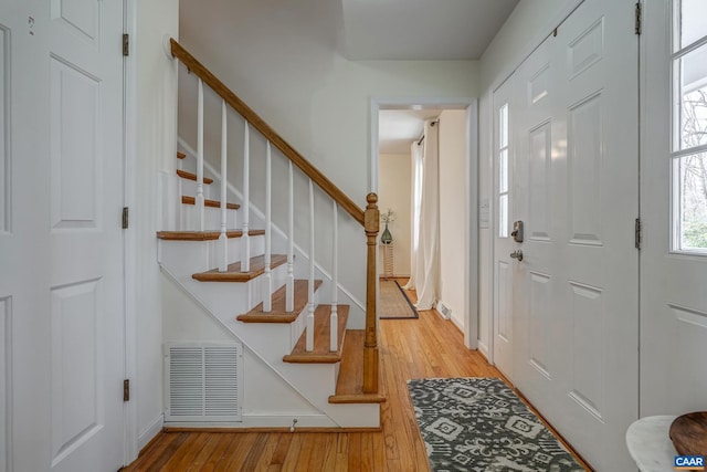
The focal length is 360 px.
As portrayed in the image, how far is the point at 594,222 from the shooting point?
151cm

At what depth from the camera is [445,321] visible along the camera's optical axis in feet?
13.0

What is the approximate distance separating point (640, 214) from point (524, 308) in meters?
1.02

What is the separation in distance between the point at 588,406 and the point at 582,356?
21cm

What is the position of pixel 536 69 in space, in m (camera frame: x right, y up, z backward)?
(1.03, 0.94, -2.01)

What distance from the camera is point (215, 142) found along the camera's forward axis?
293 centimetres

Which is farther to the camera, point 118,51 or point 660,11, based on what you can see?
point 118,51

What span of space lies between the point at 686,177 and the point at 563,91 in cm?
83

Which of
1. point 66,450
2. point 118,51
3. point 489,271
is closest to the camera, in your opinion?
point 66,450

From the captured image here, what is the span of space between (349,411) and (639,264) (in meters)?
1.42

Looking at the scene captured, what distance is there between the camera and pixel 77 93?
1.32m

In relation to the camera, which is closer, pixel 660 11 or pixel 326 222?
pixel 660 11

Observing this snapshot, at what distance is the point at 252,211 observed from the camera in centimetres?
289

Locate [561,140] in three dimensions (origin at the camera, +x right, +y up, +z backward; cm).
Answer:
(102, 46, -175)

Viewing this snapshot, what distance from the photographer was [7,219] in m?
1.03

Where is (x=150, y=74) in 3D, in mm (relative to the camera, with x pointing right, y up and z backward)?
(-975, 776, -1721)

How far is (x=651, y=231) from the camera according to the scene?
1211mm

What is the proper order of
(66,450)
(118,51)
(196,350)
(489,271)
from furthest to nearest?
(489,271) → (196,350) → (118,51) → (66,450)

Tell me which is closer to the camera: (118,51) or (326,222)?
(118,51)

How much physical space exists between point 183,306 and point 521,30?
2524mm

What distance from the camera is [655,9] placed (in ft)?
3.87

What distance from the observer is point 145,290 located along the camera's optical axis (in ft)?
5.50

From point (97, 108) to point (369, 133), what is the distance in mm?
1905
